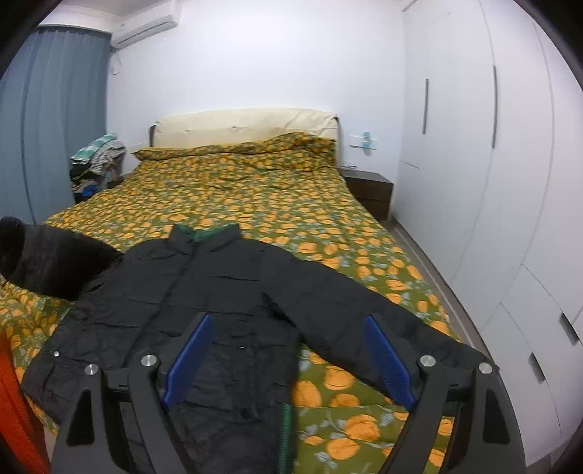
The actual distance between the black puffer jacket located at (219, 292) and the dark nightstand located at (368, 193) is close to 1.518 m.
The camera's distance to the black puffer jacket located at (219, 292) comes out to 0.442 m.
Between the dark nightstand located at (368, 193) and the surface at (207, 247), the more distant from the lens is the dark nightstand located at (368, 193).
The camera is separated from the surface at (176, 95) by 1.534 m.
Seen from the camera, the surface at (245, 193) lies at a depth of 1.113 m.
